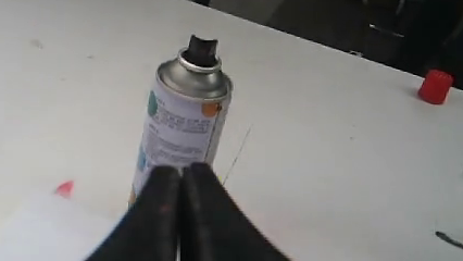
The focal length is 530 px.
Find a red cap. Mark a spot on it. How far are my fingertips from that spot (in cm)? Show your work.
Where the fingertips would meet: pixel (183, 224), depth ≈ 12.0 cm
Red cap: pixel (436, 86), depth ≈ 71.9 cm
Ahead = object depth − fingertip depth = 71.9 − 12.0 = 59.9 cm
Right of the fingertips ≈ 34.5 cm
Down from the fingertips ≈ -2.6 cm
Distance = √(ahead² + right² + down²) = √(59.9² + 34.5² + (-2.6)²) = 69.2 cm
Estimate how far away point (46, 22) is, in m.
0.74
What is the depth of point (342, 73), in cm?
75.7
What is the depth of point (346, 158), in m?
0.58
